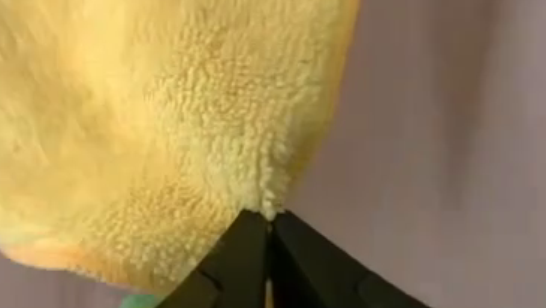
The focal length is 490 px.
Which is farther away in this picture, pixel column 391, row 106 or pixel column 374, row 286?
pixel column 391, row 106
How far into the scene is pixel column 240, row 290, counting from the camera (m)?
0.068
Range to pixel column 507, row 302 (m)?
0.201
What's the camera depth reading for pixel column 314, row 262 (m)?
0.079
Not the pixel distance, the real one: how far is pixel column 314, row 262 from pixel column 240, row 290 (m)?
0.016
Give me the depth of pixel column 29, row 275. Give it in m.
0.171
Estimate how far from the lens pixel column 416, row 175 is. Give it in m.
0.192
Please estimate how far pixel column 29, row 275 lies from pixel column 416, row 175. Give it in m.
0.151
